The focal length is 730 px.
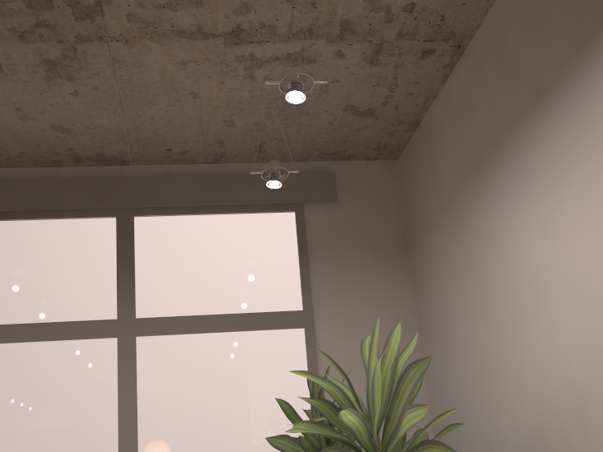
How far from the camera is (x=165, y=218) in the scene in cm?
414

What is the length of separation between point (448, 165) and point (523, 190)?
83 centimetres

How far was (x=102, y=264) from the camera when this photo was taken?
401 centimetres

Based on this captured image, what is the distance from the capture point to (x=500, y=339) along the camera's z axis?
3038 mm

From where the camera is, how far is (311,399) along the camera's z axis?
232 centimetres

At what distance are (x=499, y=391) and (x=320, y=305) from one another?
51.2 inches

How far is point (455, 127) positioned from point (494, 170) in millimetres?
488

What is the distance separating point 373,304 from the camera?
4.15 metres

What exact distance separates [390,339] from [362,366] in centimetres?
159

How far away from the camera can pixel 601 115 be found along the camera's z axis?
2274mm

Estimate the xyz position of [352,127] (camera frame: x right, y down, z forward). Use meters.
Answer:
(0.28, -0.53, 4.00)

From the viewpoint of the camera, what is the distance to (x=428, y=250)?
3.93 m

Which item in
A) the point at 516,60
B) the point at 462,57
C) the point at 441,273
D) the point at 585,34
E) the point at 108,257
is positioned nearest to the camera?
the point at 585,34

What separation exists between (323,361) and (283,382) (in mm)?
250

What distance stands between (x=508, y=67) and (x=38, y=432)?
2840mm

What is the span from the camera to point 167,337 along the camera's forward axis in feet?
12.9

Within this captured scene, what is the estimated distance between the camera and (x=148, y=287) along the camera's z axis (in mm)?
4000

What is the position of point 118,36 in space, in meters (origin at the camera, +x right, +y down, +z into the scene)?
(-0.75, -0.78, 3.03)

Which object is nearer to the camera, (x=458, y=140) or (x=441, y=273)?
(x=458, y=140)

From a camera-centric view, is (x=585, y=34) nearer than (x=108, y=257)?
Yes

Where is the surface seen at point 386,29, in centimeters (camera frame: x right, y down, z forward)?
(36, -83, 315)

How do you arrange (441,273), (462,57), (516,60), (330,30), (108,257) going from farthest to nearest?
(108,257) > (441,273) > (462,57) > (330,30) > (516,60)

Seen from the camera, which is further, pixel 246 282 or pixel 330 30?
pixel 246 282
